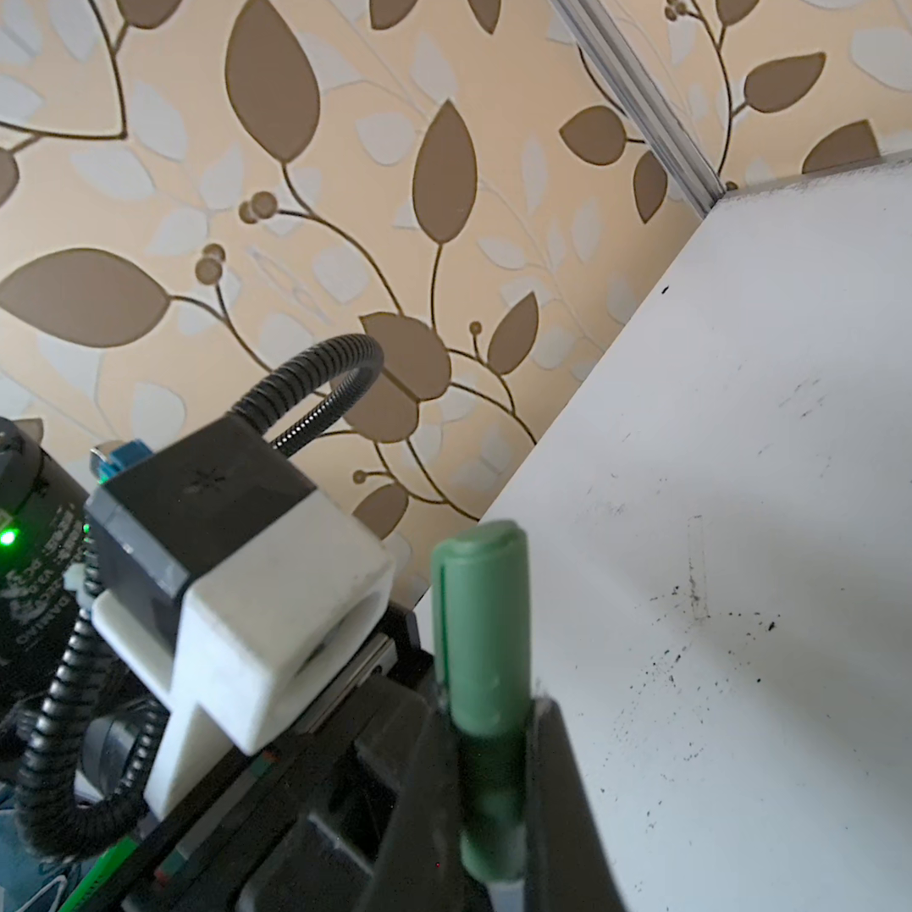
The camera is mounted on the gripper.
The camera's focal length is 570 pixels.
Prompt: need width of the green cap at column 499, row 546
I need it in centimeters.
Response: 1.3

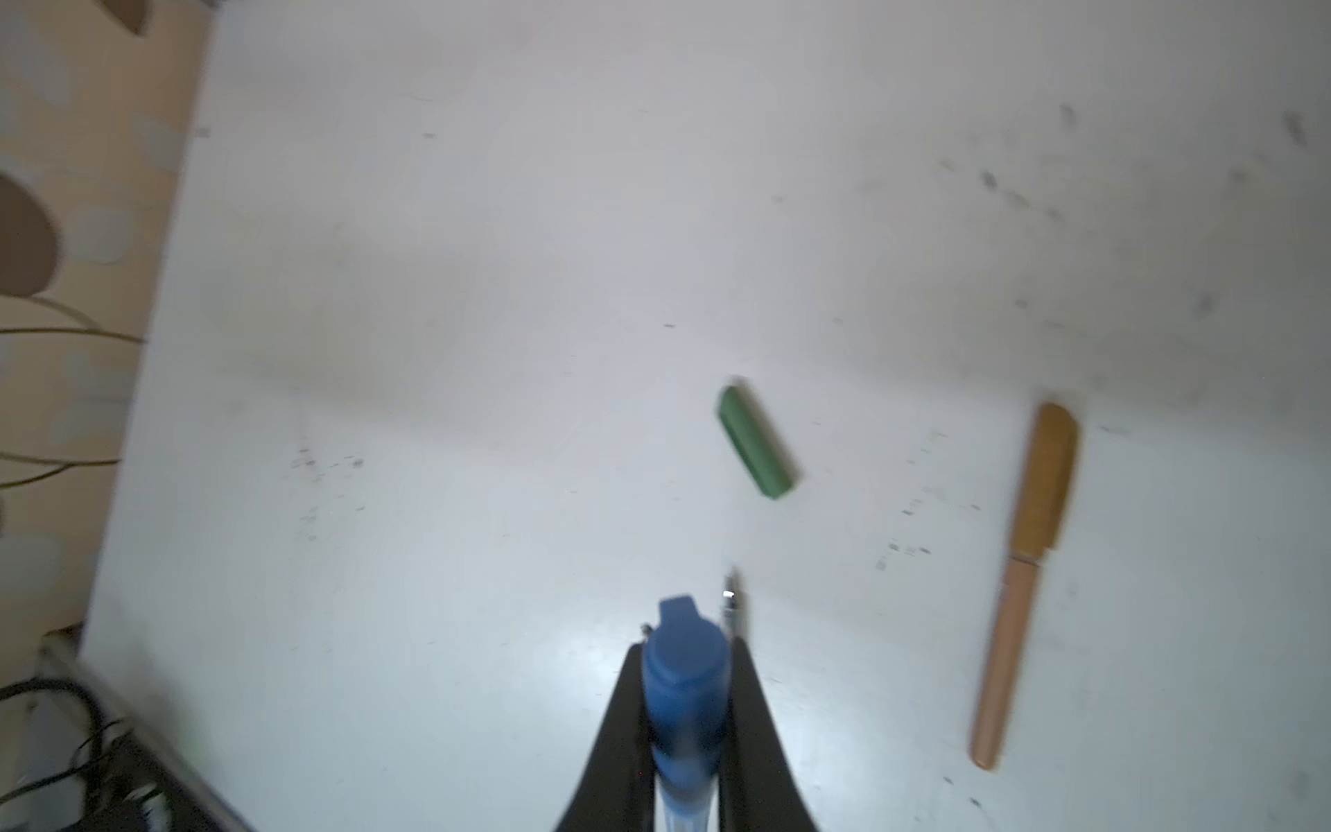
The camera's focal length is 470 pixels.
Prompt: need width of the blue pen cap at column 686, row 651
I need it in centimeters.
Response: 1.2

